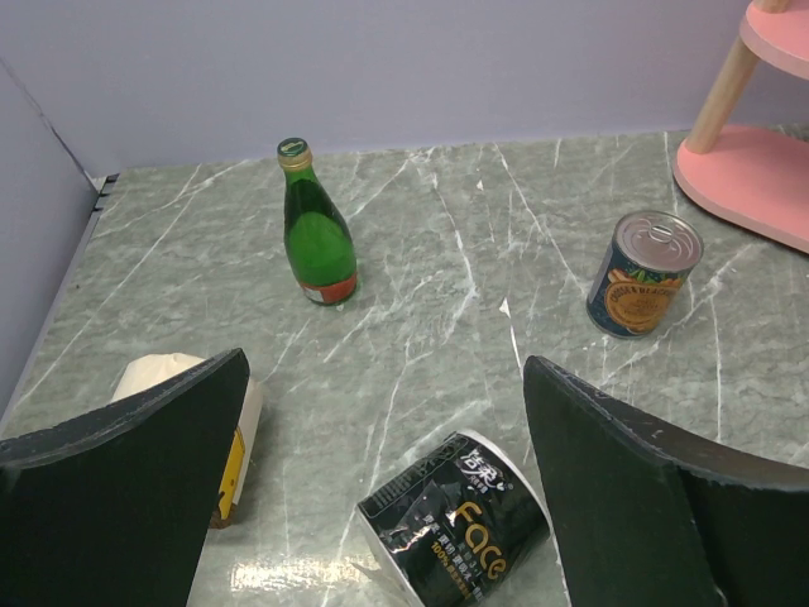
(1) If I nudge the green bottle at (319,243) away from the tin can at (655,249), which way does it travel in the photo, left or right?
Solution: left
(2) With y growing downward, would a filter keeping objects whose y is smaller than the y of the tin can at (655,249) keep the cream paper-wrapped roll at (149,369)?
Solution: no
(3) Suppose the cream paper-wrapped roll at (149,369) and the tin can at (655,249) trade spots. Would the cream paper-wrapped roll at (149,369) then be the one farther left in the image?
Solution: no
(4) If you trim the photo inward from its left edge, which gets cut off first, the green bottle at (319,243) or the cream paper-wrapped roll at (149,369)?
Solution: the cream paper-wrapped roll
